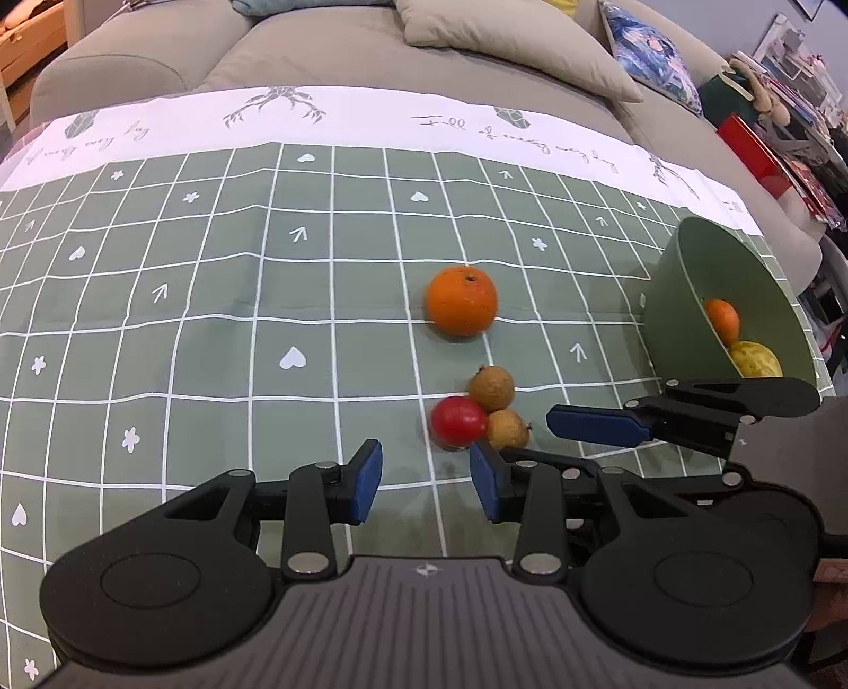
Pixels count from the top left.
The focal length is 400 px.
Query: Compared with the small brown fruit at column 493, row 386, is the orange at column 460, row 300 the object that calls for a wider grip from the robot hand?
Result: yes
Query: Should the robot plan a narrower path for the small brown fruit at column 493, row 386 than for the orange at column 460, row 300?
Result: yes
